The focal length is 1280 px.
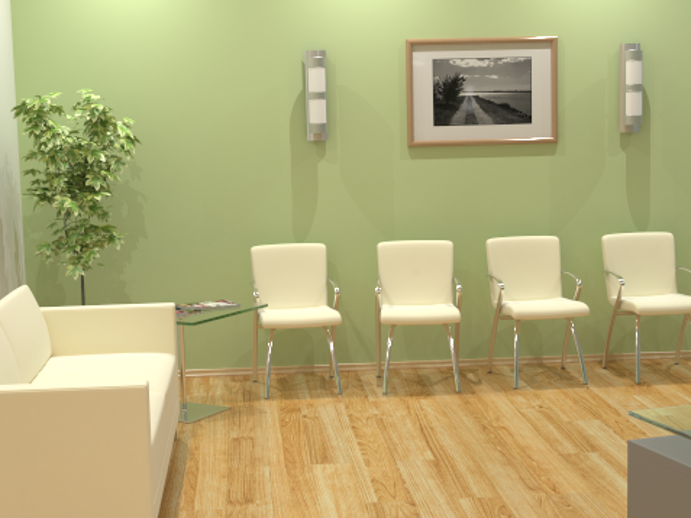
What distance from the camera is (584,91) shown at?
8.49 metres

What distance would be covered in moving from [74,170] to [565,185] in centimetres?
320

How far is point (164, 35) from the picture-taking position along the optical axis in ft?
27.0

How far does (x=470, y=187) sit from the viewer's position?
27.9 ft

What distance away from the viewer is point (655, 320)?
870 cm

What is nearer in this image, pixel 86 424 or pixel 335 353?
pixel 86 424

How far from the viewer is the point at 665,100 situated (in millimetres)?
8537

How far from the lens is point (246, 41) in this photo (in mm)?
8272

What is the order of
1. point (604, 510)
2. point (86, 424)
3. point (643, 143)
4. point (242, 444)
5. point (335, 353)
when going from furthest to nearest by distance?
point (643, 143), point (335, 353), point (242, 444), point (604, 510), point (86, 424)

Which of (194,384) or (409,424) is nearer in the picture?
(409,424)

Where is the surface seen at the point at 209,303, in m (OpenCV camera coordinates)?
(-0.80, 0.26, 7.54)

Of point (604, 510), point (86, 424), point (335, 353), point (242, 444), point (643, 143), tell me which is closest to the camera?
point (86, 424)

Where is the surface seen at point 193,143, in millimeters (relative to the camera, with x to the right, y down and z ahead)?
(-986, -746, 8323)

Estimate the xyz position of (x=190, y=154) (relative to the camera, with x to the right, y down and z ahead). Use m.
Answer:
(-1.01, -0.68, 8.33)

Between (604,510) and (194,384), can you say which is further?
(194,384)

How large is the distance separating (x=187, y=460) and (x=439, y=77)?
326 centimetres

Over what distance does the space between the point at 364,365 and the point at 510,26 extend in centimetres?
243

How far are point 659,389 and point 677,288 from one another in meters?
1.11

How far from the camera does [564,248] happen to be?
860cm

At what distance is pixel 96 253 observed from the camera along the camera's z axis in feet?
25.0

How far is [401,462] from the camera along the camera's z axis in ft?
20.8

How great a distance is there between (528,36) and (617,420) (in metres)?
2.70

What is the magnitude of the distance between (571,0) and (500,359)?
2.42 m
